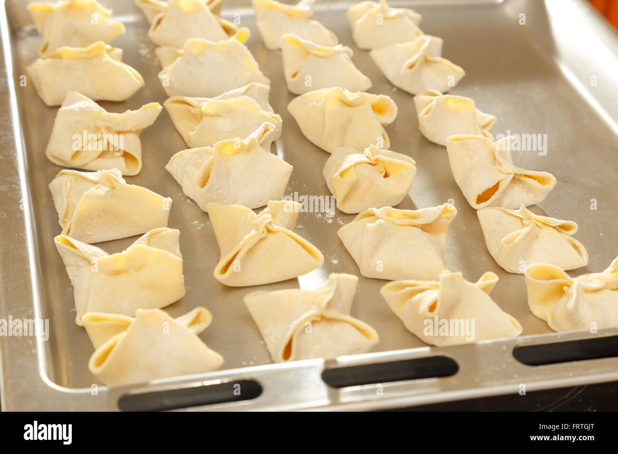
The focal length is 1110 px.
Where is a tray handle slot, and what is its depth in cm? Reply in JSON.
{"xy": [191, 396], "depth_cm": 56.6}
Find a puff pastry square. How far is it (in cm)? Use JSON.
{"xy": [450, 308], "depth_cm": 62.3}
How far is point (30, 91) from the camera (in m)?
0.823
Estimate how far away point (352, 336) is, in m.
0.610
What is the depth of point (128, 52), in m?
0.886
